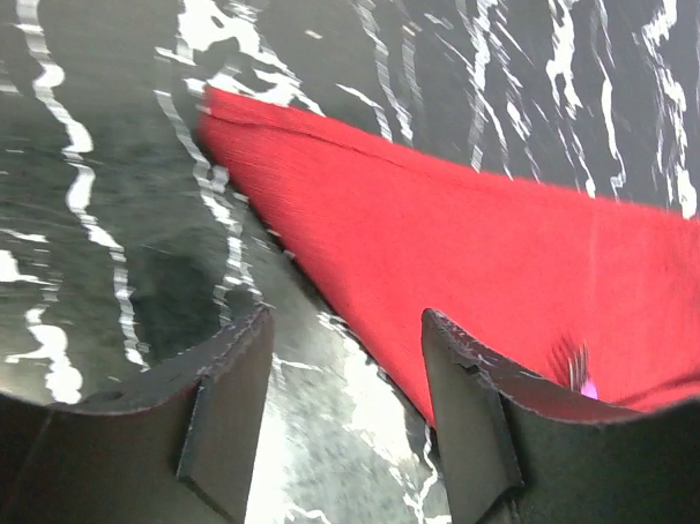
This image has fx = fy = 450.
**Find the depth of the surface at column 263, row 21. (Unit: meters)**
About 0.193 meters

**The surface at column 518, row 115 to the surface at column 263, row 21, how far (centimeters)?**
About 15.5 centimeters

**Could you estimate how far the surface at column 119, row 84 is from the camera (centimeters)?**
About 16.7 centimeters

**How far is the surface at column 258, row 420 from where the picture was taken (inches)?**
About 5.0 inches

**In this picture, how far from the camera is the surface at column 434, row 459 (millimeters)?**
About 230 millimeters

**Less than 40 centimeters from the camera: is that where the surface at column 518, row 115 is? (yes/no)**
Yes

